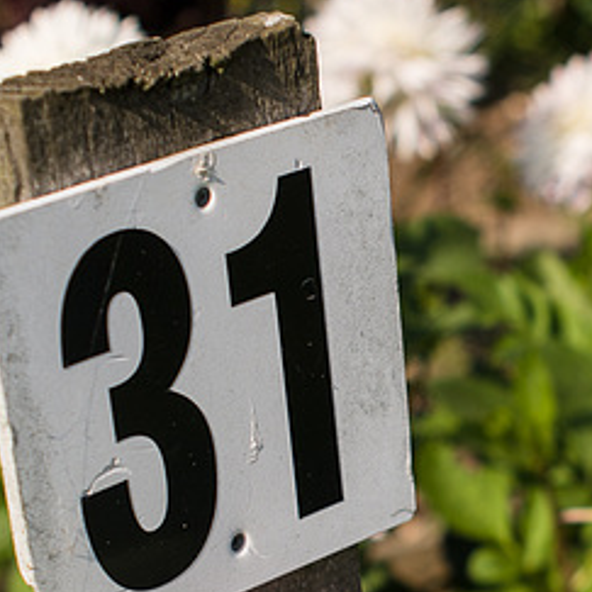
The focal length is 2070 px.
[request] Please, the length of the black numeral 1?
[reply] 91mm
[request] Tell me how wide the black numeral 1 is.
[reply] 26mm
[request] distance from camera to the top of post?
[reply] 527mm
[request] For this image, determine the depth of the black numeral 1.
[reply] 568mm
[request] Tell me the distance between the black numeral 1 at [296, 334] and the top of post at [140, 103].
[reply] 77mm
